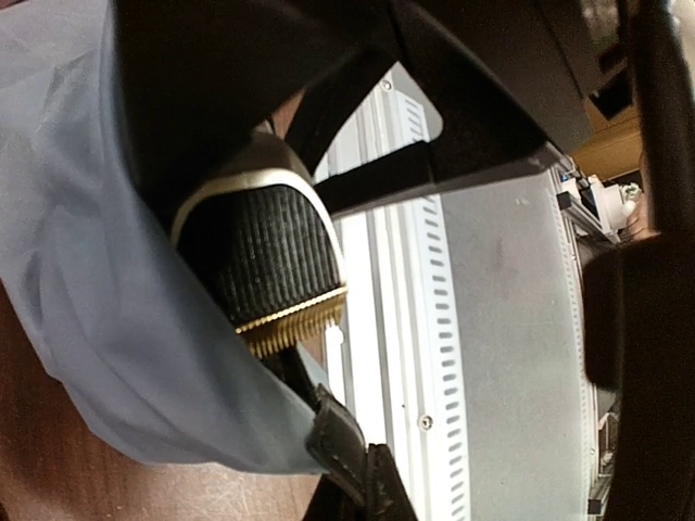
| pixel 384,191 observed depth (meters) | 0.088 |
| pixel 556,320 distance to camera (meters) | 0.442 |
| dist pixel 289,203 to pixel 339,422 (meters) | 0.050 |
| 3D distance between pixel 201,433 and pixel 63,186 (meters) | 0.078 |
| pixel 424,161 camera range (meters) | 0.081 |
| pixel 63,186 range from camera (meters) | 0.078 |
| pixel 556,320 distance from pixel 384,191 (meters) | 0.449 |
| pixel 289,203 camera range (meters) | 0.078 |
